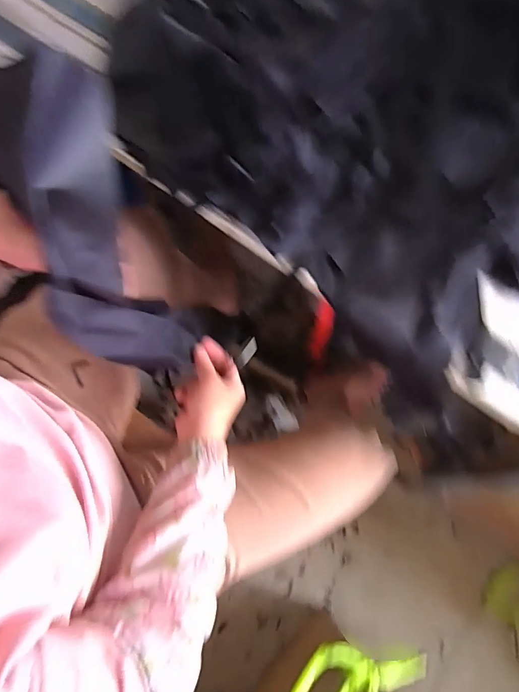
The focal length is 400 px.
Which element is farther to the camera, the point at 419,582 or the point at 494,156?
the point at 419,582

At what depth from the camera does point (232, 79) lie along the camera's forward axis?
19.29 inches

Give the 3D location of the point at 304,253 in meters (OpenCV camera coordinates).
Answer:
(0.052, -0.109, 0.502)

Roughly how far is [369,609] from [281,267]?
991 millimetres

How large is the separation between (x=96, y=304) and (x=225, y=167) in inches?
10.91

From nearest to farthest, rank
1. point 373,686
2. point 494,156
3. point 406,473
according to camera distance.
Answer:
1. point 494,156
2. point 373,686
3. point 406,473

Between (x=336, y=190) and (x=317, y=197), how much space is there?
24 mm

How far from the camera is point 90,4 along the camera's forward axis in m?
0.625

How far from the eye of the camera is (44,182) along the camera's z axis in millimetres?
252

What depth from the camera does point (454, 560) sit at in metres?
1.008

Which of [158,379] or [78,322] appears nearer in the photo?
[78,322]

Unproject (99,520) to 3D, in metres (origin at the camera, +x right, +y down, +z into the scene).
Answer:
(-0.146, 0.159, 0.348)

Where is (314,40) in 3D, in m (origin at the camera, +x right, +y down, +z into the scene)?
(0.058, -0.325, 0.473)

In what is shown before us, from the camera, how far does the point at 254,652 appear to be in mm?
934

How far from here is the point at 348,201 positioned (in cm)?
50.1

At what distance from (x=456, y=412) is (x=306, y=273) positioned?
0.433m

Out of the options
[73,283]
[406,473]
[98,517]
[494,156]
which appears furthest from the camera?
[406,473]

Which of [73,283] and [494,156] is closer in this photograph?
[73,283]

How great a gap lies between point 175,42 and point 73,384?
17.13 inches

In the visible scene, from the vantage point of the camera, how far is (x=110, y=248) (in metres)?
0.270

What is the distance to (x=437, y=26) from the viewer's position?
457mm

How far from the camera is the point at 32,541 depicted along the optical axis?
0.222 metres

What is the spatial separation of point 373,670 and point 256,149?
76.6 cm
